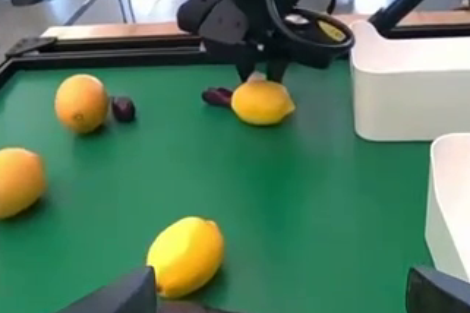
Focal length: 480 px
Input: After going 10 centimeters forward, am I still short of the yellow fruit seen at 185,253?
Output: yes
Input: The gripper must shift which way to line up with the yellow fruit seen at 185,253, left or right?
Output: left
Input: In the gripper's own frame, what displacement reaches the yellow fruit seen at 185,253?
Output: left by 5.0 centimeters, down by 8.7 centimeters and forward by 21.3 centimeters
